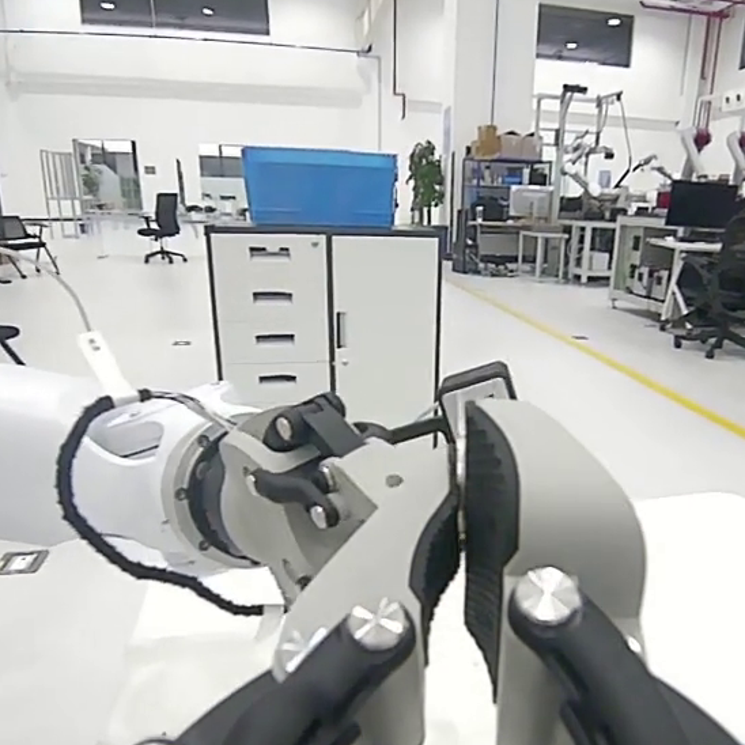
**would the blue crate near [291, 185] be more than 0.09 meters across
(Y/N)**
Y

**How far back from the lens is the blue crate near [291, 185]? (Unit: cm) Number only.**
202.5

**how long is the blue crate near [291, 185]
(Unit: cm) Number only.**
47.1

